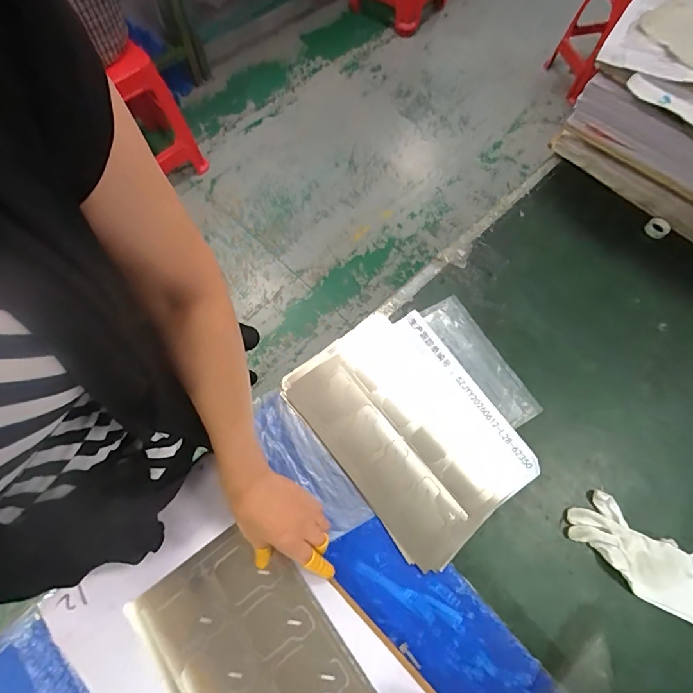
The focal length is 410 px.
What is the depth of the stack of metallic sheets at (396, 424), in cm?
58.1
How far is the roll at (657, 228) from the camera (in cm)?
72.8
